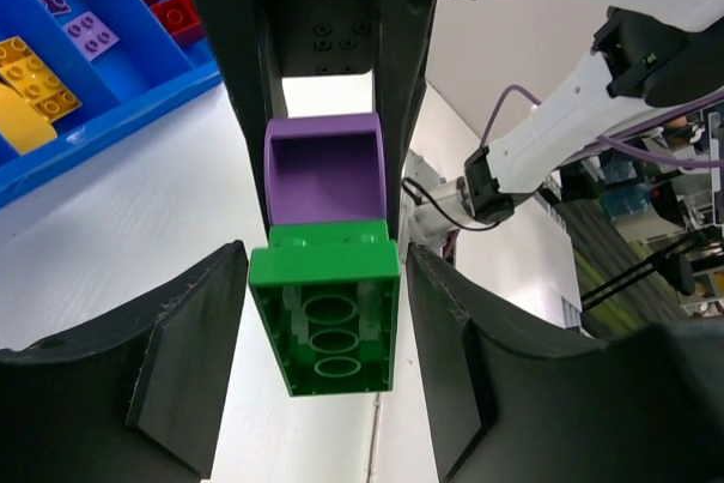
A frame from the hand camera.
Along the camera's viewing axis, the yellow lego near 10,60 is 13.2 inches out.
The along-axis distance from the fingertips to the divided blue bin near 145,76 works out to 10.8 inches.
The lateral move that lines the hand up with the yellow lego near 10,60 is 9.2 inches left.
To reach the divided blue bin near 145,76, the hand has to go left.
Straight-line range from the fingertips to the green lego near 323,282: 1.4 inches.
